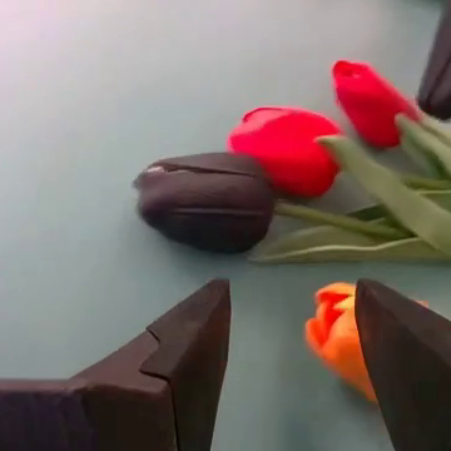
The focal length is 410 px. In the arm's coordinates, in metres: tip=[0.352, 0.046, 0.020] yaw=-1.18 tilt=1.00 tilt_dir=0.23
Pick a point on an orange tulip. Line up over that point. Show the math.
Orange tulip: at (340, 338)
Going straight down, the gripper lands at: (269, 341)
Gap right in the image ~ 0.013 m
Gap up in the image ~ -0.008 m
Image right, in the arm's axes = (cos(yaw), sin(yaw)) = (cos(-1.18), sin(-1.18)) = (0.381, -0.925)
Image up, in the arm's axes = (-sin(yaw), cos(yaw)) = (0.925, 0.381)
Move = gap right * image right + gap up * image up = 0.013 * (0.381, -0.925) + (-0.008) * (0.925, 0.381) = (-0.002, -0.015) m
New position = tip + move = (0.352, 0.046) + (-0.002, -0.015) = (0.350, 0.031) m
Length of the move = sqrt((-0.002)**2 + (-0.015)**2) = 0.015 m
Already lined up (within 0.02 m)? 0.015 < 0.02, so yes
